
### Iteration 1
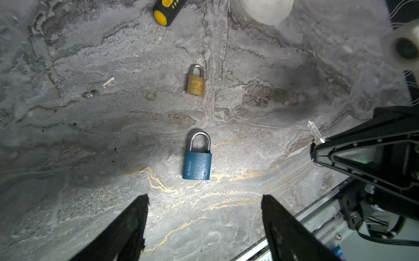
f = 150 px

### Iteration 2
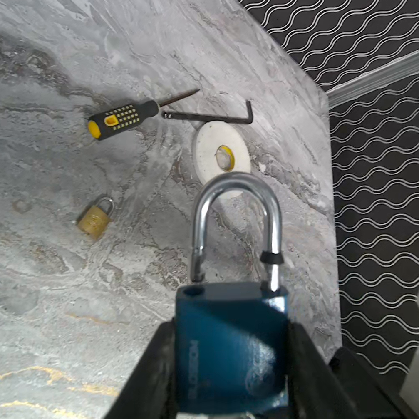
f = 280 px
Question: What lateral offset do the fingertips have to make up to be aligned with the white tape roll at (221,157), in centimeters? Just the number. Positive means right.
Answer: -1.5

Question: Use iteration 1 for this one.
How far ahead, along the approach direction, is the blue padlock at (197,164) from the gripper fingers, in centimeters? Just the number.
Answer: 9.0

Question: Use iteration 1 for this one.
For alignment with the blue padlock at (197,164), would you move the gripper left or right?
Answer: left

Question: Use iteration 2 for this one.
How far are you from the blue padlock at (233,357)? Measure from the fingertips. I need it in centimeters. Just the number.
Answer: 1.3

